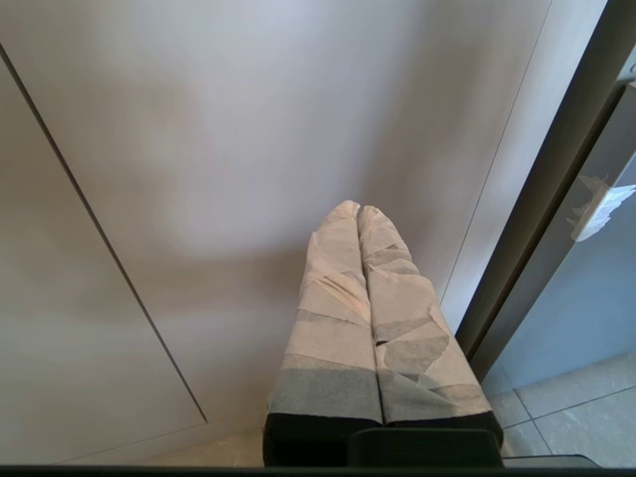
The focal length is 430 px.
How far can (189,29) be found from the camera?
32.7 cm

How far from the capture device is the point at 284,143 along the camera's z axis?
42.7cm

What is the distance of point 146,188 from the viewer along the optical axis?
1.369 feet

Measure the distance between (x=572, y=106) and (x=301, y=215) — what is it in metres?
0.357

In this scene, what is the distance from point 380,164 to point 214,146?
0.185 m

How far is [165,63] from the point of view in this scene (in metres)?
0.339

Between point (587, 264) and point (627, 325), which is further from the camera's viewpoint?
point (627, 325)

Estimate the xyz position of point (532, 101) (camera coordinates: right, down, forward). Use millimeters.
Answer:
(241, -155, 488)

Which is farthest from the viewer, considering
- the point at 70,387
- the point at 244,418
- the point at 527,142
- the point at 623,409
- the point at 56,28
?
the point at 623,409

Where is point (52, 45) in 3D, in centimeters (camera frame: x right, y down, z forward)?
(-18.8, -13.7, 30.6)

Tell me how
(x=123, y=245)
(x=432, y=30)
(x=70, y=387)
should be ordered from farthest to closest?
(x=70, y=387), (x=123, y=245), (x=432, y=30)

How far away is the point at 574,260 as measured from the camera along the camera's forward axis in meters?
0.609

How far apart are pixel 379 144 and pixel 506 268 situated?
1.317ft

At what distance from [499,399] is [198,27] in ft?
3.399

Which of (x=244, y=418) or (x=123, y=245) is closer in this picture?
(x=123, y=245)

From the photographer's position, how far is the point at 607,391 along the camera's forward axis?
1.048 metres

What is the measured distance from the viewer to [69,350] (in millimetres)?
560

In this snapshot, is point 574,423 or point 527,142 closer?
point 527,142

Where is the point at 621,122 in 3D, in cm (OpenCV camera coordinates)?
(33.6, -12.8, 48.0)

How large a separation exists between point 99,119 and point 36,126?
4.6 cm

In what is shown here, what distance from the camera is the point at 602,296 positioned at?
74.4 centimetres

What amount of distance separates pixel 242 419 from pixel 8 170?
0.690 m

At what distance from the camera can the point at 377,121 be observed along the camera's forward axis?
44.3cm
